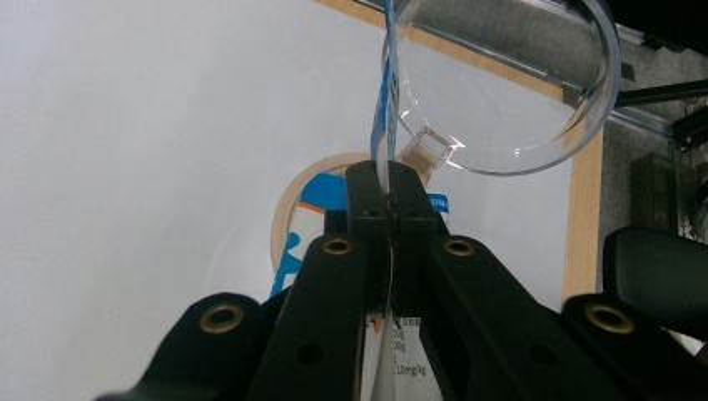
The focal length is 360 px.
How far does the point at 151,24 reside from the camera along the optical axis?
0.275 m

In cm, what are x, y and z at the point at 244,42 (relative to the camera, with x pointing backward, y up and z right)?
(-28.6, 12.6, -8.7)

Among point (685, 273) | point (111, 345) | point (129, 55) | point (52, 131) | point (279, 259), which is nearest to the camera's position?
point (279, 259)

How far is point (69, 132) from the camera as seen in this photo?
237 millimetres

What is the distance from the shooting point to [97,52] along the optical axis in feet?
0.848

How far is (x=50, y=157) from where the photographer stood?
23.0 cm

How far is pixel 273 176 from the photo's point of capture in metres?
0.256

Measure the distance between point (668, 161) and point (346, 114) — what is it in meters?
1.400

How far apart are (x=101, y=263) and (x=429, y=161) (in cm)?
20.2

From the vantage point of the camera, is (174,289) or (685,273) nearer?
(174,289)

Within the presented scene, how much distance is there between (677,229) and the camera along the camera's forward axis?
1107mm

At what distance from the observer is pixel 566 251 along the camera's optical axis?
0.292 metres

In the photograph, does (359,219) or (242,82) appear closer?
(359,219)

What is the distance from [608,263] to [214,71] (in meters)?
0.402

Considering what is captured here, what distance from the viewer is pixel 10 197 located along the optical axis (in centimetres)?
21.8

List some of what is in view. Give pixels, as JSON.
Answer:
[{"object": "pouch", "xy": [384, 101]}]

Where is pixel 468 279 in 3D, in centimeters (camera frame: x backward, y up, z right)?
(-6.7, -1.5, 2.1)

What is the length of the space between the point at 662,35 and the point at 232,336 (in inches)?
65.59
